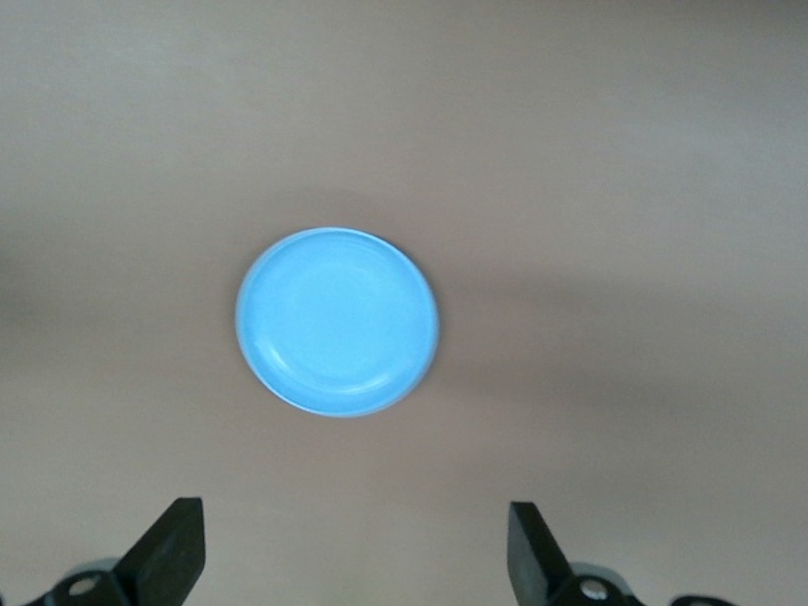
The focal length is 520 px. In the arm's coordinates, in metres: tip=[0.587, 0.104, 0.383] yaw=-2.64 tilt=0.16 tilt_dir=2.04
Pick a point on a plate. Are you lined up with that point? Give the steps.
Plate: pixel (335, 310)
Going straight down, the gripper lands at: (382, 281)
Offset right in the image ≈ -0.049 m
Offset up in the image ≈ -0.030 m
Image right, in the arm's axes = (cos(yaw), sin(yaw)) = (cos(-2.64), sin(-2.64)) = (-0.877, -0.481)
Image up, in the arm's axes = (-sin(yaw), cos(yaw)) = (0.481, -0.877)
Move = offset right × image right + offset up × image up = -0.049 × (-0.877, -0.481) + (-0.030) × (0.481, -0.877) = (0.029, 0.050) m
Target = tip + move = (0.587, 0.104) + (0.029, 0.050) = (0.616, 0.154) m
Length of the move = √(0.029² + 0.050²) = 0.058 m
Lined up (within 0.02 m)? 0.058 ≥ 0.02, so no
